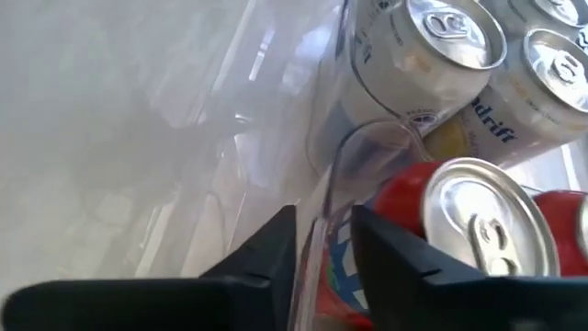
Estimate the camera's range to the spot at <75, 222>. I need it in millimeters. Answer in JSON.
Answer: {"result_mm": 174}
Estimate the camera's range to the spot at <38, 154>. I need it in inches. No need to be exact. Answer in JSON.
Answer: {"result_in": 7}
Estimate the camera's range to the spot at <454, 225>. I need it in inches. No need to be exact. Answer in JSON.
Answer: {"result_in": 4}
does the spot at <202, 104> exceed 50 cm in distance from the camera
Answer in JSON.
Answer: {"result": false}
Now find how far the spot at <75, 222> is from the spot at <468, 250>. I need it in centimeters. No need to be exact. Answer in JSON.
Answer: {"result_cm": 20}
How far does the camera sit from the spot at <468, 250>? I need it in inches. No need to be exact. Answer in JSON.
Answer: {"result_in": 3}
